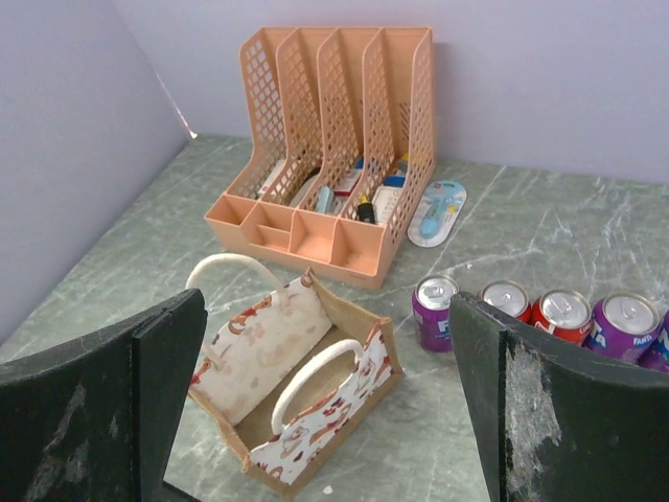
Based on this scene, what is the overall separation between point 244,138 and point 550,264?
754 mm

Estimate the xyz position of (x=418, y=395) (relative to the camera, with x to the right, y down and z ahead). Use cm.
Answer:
(10.3, 19.9, 55.2)

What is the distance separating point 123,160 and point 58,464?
1.020 m

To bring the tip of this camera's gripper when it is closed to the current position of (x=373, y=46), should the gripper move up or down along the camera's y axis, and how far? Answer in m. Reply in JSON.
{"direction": "up", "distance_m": 0.342}

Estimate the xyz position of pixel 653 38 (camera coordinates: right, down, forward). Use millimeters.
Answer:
(413, -278, 540)

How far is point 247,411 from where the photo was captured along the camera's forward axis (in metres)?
0.568

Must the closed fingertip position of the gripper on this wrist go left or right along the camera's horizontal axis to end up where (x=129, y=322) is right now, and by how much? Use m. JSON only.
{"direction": "left", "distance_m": 0.052}

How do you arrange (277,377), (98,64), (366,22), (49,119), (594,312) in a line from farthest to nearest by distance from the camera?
(98,64) > (49,119) > (366,22) > (277,377) > (594,312)

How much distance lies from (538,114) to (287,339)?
55.2cm

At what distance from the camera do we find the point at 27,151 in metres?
0.769

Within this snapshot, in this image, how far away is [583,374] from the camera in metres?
0.073

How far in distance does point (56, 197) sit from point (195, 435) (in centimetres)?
58.5

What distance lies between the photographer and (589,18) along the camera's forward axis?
553 millimetres

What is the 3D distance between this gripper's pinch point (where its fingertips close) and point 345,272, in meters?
0.517

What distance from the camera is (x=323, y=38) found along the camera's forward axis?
0.716 m

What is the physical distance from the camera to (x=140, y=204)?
37.04 inches

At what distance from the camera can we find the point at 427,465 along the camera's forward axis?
0.497 metres

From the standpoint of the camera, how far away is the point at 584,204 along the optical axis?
27.51 inches

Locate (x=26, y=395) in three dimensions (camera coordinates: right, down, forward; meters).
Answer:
(-0.049, 0.023, 0.063)

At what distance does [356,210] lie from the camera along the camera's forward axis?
0.720 metres

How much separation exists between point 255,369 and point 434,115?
20.14 inches

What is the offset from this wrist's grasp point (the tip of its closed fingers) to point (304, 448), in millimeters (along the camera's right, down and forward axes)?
(-39, 204, 303)

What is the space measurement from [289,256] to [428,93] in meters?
0.354

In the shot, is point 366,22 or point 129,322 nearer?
point 129,322

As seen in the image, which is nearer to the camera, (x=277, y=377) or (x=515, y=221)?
(x=277, y=377)

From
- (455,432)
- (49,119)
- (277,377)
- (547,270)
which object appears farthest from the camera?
(49,119)

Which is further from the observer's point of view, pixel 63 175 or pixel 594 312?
pixel 63 175
